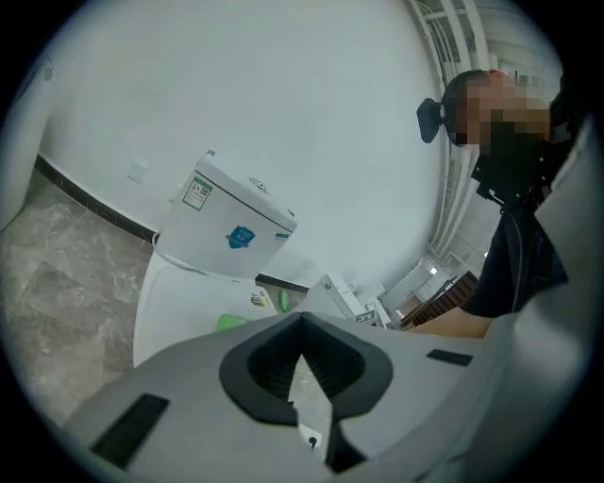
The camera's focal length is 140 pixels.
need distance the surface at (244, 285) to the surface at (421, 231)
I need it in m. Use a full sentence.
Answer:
As the crow flies, the surface at (244, 285) to the surface at (421, 231) is 3.288m.
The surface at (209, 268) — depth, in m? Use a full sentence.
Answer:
The depth of the surface at (209, 268) is 0.385m.
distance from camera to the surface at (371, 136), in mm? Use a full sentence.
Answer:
From the viewpoint of this photo, the surface at (371, 136) is 813mm away.
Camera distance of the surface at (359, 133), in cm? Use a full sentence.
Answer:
The surface at (359, 133) has a depth from the camera of 76.9cm.
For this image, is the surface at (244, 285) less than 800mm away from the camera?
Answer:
yes
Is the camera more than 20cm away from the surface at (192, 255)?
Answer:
yes
